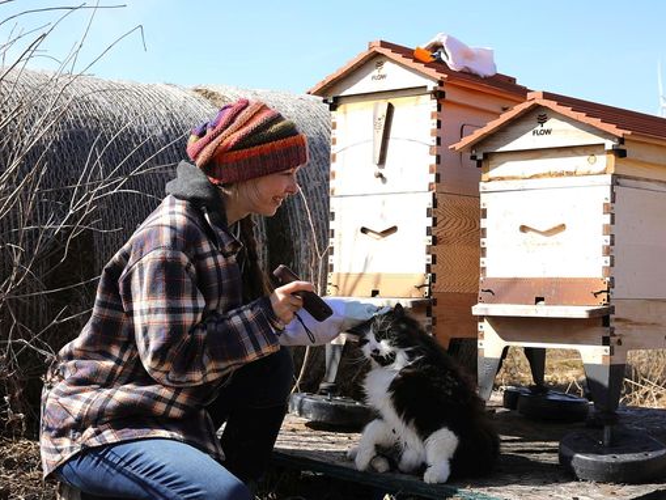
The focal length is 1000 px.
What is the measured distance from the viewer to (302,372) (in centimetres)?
649

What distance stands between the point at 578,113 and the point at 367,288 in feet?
5.08

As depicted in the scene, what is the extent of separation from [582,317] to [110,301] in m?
2.36

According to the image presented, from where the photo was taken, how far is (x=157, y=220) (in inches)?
130

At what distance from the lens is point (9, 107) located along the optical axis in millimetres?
6021

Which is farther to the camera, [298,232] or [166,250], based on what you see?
[298,232]

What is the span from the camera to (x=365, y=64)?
5.77 m

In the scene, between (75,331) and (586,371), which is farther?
(75,331)

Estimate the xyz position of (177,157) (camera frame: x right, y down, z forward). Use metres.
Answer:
(-1.08, -0.64, 6.90)

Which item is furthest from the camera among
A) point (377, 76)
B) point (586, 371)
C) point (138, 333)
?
point (377, 76)

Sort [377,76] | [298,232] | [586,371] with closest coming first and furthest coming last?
1. [586,371]
2. [377,76]
3. [298,232]

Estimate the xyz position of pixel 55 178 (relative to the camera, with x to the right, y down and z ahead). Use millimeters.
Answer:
(-1692, -435, 6060)

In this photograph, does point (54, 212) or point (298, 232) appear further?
point (298, 232)

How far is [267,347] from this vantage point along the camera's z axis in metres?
3.26

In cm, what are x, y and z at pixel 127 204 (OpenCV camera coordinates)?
(-132, -29, 639)

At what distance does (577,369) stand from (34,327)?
5.47 m

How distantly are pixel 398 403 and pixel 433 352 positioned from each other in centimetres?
28

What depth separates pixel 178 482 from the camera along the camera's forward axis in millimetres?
3119

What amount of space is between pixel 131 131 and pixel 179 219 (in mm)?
3558

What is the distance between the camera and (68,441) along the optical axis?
328 centimetres

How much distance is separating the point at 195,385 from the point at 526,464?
214cm

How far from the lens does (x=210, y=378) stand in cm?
325

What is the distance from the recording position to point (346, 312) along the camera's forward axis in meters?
4.30
